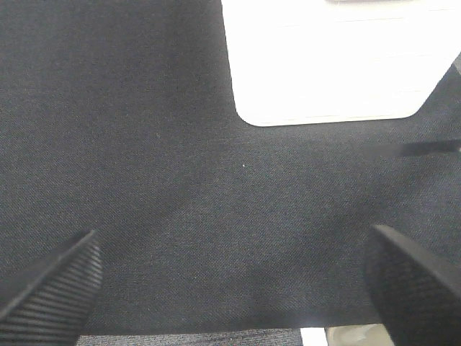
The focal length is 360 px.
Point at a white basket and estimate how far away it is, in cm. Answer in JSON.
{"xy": [331, 64], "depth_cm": 34.1}
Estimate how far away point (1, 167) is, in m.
0.404
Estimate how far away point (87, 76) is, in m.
0.480
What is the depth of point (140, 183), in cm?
38.9
